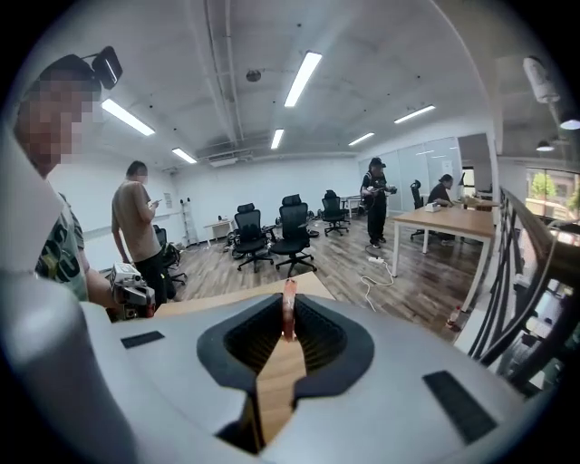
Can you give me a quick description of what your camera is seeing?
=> A fisheye view of an office with a wood-look floor, black office chairs, wooden-topped tables and several people, with the gripper's dark jaws in the foreground.
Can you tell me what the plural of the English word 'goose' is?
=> Geese
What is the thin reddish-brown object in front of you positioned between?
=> The gripper's two dark jaws
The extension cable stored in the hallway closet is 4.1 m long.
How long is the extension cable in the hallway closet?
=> 4.1 m
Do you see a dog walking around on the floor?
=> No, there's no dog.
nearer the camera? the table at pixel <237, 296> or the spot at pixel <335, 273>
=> The table at pixel <237, 296>.
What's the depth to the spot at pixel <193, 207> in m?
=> Approx. 4.78 m.
